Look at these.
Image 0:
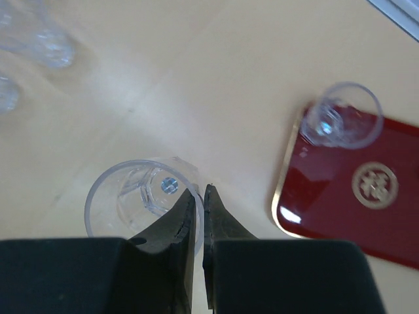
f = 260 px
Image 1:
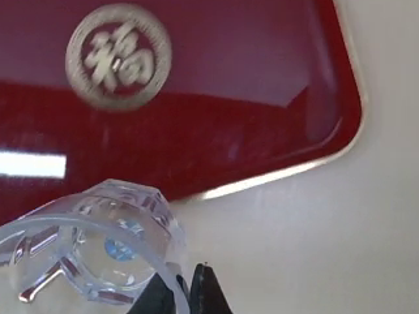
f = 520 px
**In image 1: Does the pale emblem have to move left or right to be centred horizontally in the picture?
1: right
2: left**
1

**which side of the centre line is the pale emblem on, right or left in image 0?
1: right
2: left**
1

